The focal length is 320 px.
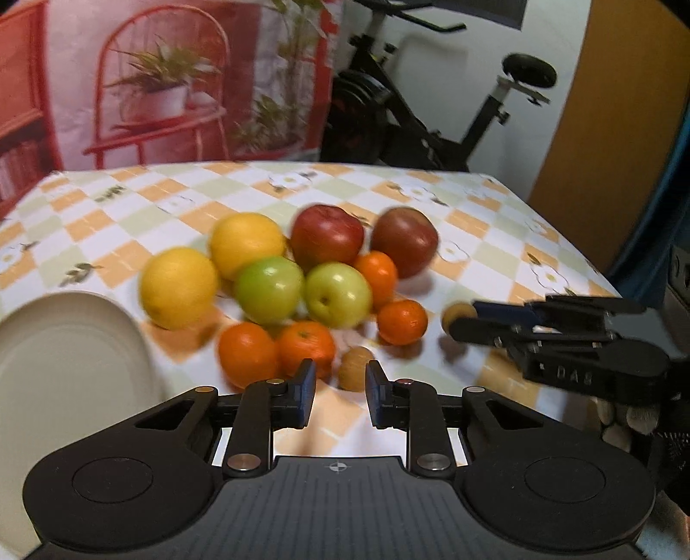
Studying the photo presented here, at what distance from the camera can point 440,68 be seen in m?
1.15

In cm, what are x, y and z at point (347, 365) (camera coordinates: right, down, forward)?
(0.5, 4.5, 19.3)

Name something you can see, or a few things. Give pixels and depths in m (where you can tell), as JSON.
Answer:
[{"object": "exercise bike", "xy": [431, 129]}, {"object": "beige bowl", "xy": [64, 344], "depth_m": 0.174}]

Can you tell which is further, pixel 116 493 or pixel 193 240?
pixel 193 240

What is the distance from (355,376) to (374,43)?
1.38 meters

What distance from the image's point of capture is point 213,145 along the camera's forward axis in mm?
895

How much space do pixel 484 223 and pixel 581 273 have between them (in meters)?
0.16

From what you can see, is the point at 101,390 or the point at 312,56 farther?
the point at 312,56

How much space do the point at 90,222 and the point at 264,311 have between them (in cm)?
27.8

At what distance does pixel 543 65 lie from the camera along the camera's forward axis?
662 millimetres

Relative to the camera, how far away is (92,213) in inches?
12.14

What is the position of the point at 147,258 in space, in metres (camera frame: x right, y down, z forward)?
(-0.181, -0.031, 0.267)

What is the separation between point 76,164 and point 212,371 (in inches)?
29.99

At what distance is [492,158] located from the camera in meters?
1.25

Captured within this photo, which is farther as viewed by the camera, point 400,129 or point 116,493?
point 400,129

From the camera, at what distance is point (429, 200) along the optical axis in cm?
43.1

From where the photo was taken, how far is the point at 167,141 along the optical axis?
0.75 m

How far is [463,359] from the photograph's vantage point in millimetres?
233
